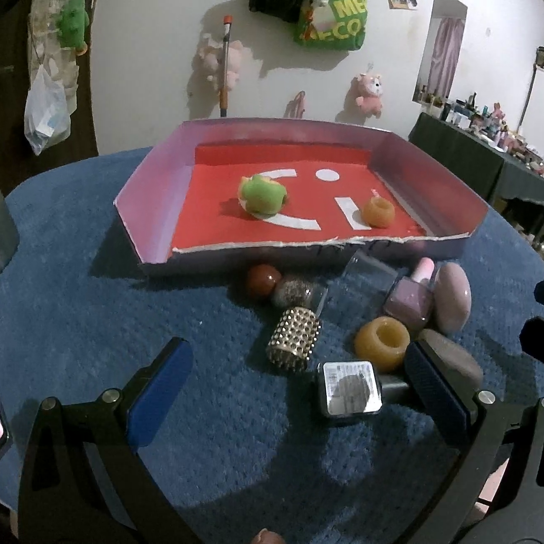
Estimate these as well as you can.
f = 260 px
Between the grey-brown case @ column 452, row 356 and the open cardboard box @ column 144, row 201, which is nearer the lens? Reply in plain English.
Comparing how far the open cardboard box @ column 144, row 201 and the grey-brown case @ column 452, row 356 are from the camera, the nearer is the grey-brown case.
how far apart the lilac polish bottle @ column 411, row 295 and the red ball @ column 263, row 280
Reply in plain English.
In the real scene, the lilac polish bottle @ column 411, row 295 and the red ball @ column 263, row 280 are separated by 104 mm, point to point.
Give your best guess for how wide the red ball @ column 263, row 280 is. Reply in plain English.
The width across the red ball @ column 263, row 280 works out to 22 mm.
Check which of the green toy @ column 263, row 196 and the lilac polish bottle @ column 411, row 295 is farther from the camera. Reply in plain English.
Of the green toy @ column 263, row 196 and the lilac polish bottle @ column 411, row 295, the more remote from the camera is the green toy.
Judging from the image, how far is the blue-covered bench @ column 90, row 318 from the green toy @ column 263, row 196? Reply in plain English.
A straight line from the blue-covered bench @ column 90, row 318 to the green toy @ column 263, row 196 would be 179 mm long.
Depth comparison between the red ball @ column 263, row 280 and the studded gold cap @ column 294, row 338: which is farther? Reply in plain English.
Given the red ball @ column 263, row 280 and the studded gold cap @ column 294, row 338, the farther one from the lens is the red ball.
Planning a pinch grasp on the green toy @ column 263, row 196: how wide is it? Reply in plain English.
The true width of the green toy @ column 263, row 196 is 45 mm.
